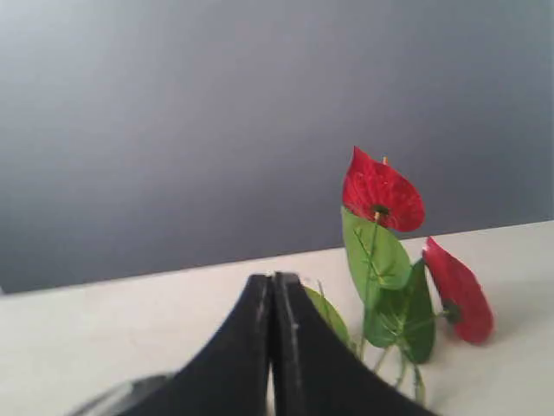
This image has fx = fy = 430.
### With respect to the gripper, is the flower at (374,190) located on the left or on the right?
[A] right
[B] left
[A]

